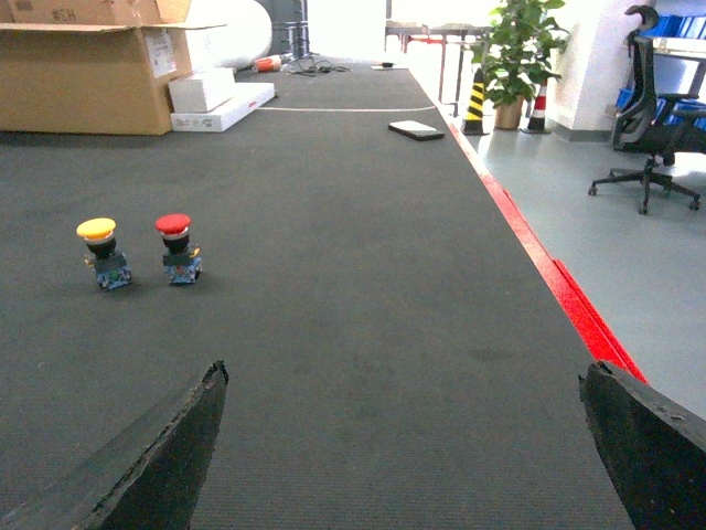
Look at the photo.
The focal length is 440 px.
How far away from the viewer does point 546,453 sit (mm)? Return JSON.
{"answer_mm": 332}
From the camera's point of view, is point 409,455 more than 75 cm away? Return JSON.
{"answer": false}
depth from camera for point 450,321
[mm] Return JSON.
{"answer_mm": 471}
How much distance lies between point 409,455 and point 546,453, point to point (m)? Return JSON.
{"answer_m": 0.104}
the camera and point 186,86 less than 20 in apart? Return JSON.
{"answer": false}
